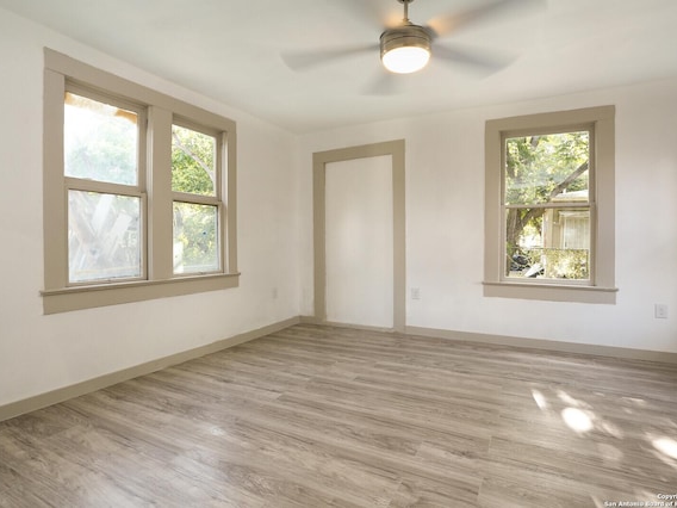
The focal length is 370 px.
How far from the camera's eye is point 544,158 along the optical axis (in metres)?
3.97

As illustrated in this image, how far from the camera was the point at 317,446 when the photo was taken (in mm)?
1957

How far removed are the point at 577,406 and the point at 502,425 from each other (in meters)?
0.66

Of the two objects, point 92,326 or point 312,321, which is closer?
point 92,326

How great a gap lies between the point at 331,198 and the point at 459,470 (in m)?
3.69

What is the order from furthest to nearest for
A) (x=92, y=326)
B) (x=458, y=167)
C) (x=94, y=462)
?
(x=458, y=167), (x=92, y=326), (x=94, y=462)

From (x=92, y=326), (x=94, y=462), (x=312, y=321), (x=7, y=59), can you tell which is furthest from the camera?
(x=312, y=321)

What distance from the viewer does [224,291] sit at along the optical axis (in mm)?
3901

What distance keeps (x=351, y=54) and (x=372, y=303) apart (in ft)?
9.38

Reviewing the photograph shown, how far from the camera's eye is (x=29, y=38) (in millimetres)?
2357

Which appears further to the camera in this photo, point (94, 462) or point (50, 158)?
point (50, 158)

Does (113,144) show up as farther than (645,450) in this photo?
Yes

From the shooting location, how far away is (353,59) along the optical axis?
9.63 ft

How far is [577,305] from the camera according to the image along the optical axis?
12.3 feet

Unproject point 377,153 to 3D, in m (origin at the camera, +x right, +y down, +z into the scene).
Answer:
(0.47, -1.24, 4.59)

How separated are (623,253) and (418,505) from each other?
329 centimetres

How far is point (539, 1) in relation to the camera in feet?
7.46

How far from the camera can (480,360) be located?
3.45 metres

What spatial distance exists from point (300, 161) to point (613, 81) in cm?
346

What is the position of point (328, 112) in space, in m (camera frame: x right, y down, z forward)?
(-0.12, -1.60, 4.21)

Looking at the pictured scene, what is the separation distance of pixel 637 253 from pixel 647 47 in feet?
5.73

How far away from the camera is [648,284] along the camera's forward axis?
3.50m

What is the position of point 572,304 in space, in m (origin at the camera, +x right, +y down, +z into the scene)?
(2.31, 0.50, 3.76)
